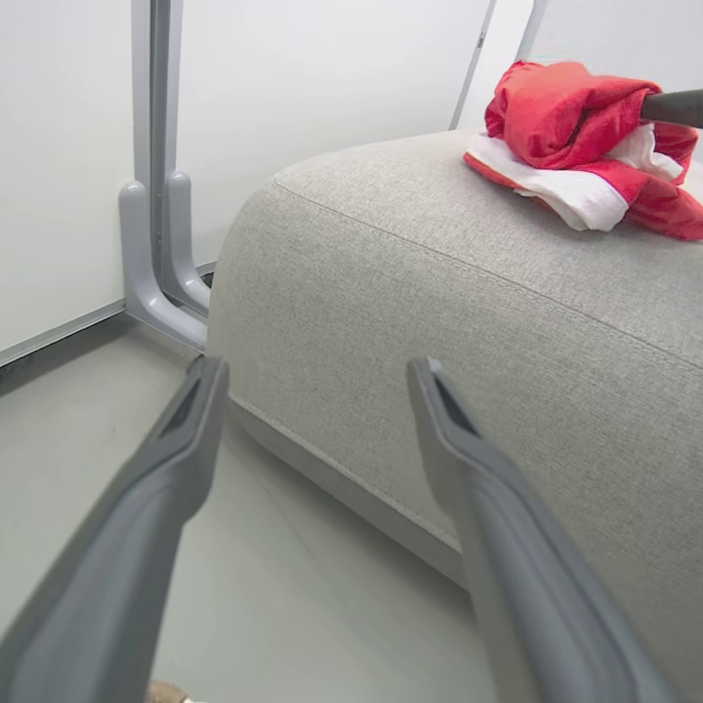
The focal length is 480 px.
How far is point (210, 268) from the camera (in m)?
0.823
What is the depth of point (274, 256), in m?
0.402
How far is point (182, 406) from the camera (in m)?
0.087
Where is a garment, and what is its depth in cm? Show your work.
Pixel: (570, 147)
Opposite edges: (486, 122), (684, 174)
Size in pixels = √((684 - 486)² + (174 - 122)²) = 205 px
Real size ≈ 16.0 cm
Distance = focal length × real size / size in pixels = 480 × 16.0 / 205 = 37.5 cm
